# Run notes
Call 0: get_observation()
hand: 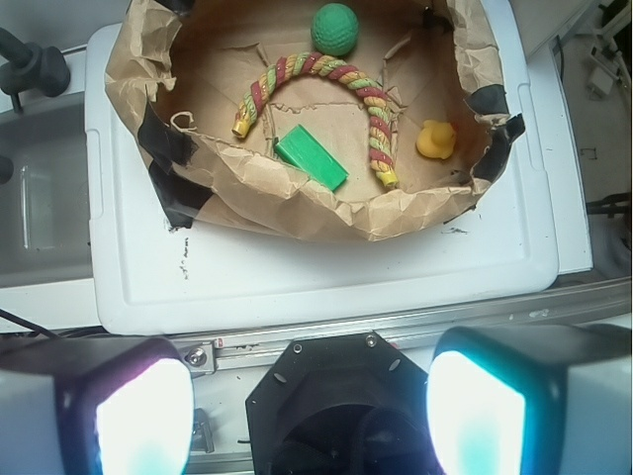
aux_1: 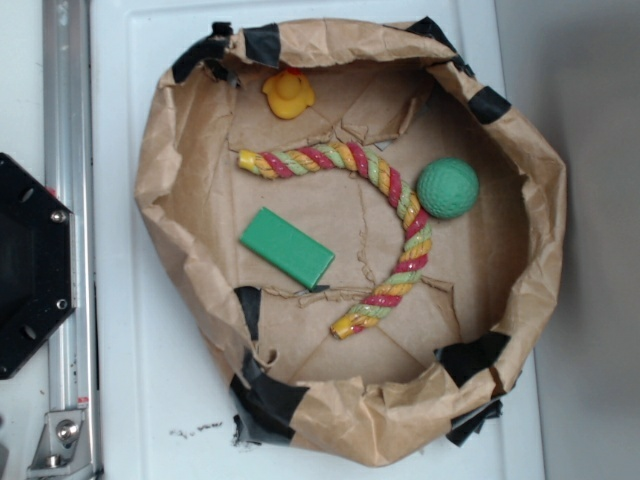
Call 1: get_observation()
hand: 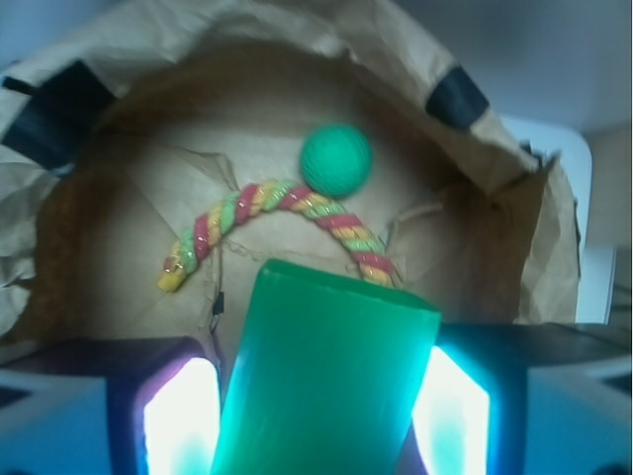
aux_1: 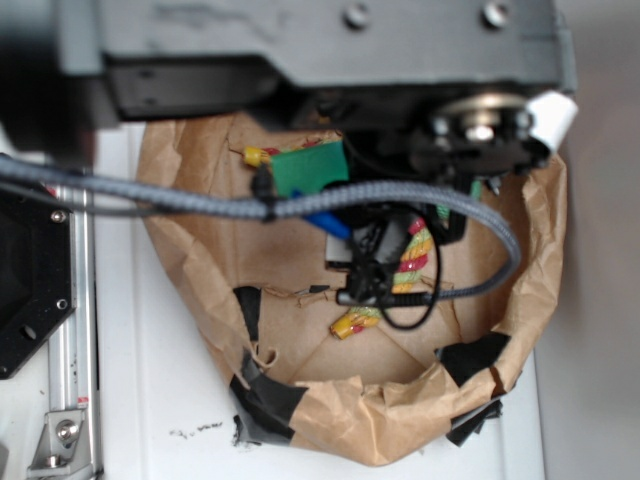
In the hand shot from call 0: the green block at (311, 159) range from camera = 0.273 m
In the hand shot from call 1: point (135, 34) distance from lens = 0.109 m
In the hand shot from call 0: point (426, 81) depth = 0.284 m
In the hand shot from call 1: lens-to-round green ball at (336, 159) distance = 0.176 m
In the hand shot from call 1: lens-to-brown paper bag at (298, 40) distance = 0.123 m
